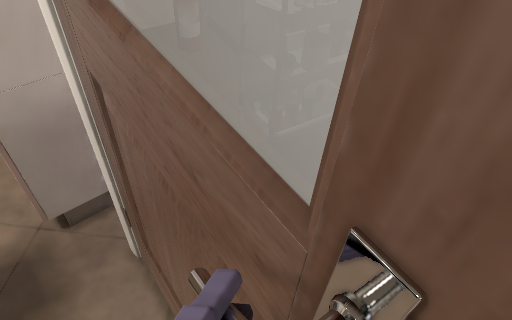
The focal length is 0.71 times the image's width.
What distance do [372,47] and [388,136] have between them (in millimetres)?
33

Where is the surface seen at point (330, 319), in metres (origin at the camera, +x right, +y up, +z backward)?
(0.040, -0.085, -0.196)

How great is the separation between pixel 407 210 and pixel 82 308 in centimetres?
130.8

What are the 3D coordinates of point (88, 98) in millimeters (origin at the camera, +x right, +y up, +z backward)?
(-368, 135, -811)

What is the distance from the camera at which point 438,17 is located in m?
0.10

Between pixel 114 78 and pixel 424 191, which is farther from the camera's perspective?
pixel 114 78

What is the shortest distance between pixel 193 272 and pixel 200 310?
0.08 m

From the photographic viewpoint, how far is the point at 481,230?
121 millimetres

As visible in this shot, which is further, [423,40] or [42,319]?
[42,319]

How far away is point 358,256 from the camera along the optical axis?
177 mm

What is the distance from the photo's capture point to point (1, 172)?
1573 mm

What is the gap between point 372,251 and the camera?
0.548ft

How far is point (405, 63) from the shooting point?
4.71 inches

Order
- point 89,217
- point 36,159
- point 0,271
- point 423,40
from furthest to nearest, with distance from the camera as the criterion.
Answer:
point 89,217 → point 0,271 → point 36,159 → point 423,40

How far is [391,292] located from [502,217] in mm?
70

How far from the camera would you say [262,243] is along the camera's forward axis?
290 millimetres

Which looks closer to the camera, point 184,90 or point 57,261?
point 184,90

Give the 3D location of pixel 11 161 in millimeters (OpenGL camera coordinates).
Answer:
(-726, -4, -1096)

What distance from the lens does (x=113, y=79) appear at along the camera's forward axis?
51.1 centimetres

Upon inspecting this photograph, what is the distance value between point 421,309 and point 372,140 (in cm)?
8.0

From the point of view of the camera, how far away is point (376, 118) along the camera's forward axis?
0.14m

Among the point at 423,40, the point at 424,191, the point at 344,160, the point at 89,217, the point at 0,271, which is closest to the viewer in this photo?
the point at 423,40

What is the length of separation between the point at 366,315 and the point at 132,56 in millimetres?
328
